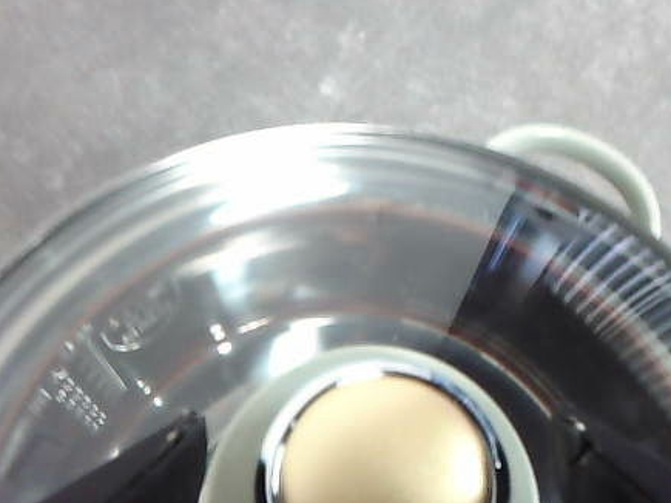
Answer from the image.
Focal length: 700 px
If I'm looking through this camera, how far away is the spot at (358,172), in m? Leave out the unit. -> 0.230
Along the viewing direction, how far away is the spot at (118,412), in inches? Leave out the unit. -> 9.4
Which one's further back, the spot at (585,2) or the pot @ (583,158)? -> spot at (585,2)
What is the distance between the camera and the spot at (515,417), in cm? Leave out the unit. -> 27.4
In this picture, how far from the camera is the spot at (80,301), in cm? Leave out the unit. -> 21.1
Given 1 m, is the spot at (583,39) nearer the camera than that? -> Yep.
